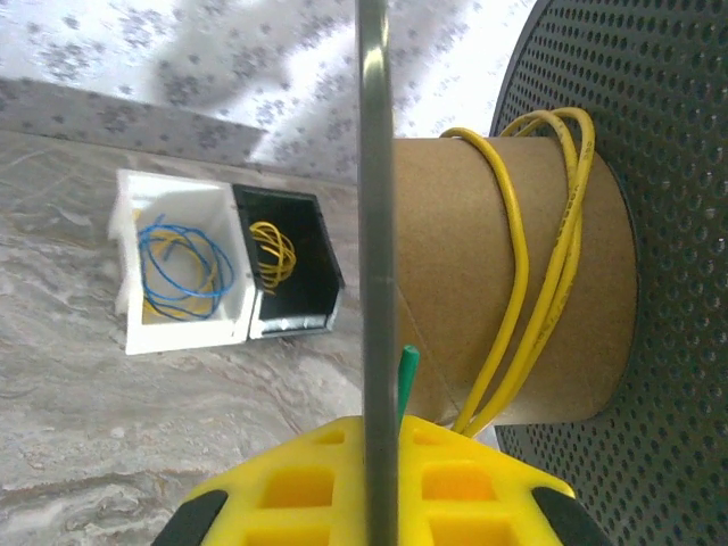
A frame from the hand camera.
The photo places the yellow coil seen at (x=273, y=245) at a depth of 0.58 m.
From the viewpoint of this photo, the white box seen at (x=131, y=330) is 0.42 m away.
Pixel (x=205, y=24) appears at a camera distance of 0.47 m.
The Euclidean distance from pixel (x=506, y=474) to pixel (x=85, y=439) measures 0.44 m.
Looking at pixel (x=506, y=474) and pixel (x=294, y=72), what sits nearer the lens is pixel (x=506, y=474).
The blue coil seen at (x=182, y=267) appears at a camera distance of 0.52 m.
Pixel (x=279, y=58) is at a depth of 0.53 m.
